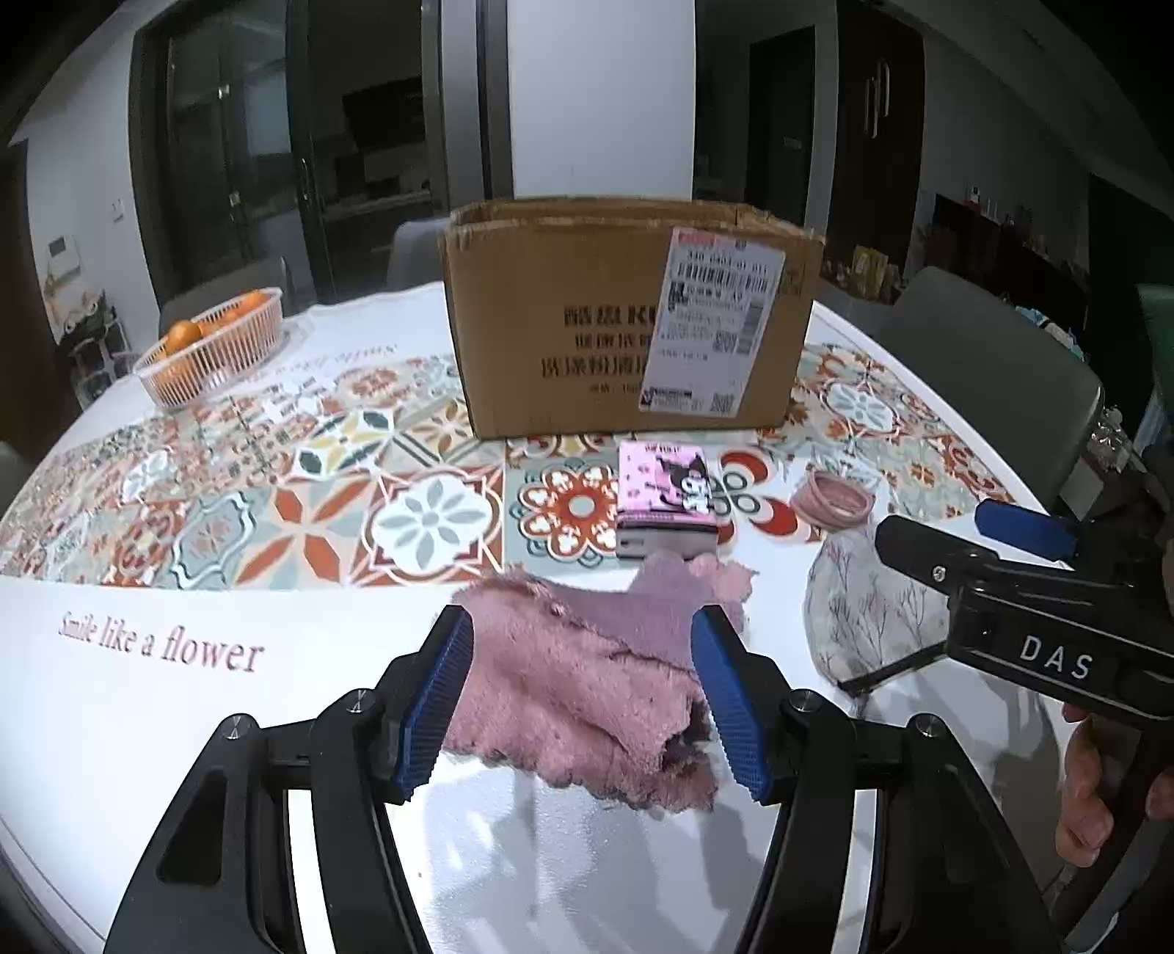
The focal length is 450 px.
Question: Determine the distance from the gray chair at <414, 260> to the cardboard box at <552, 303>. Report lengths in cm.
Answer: 55.4 cm.

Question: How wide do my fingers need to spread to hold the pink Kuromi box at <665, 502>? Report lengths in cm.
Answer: 4.7 cm.

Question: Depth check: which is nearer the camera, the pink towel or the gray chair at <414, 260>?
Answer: The pink towel.

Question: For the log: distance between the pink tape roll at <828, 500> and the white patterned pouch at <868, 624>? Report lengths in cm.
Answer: 9.6 cm.

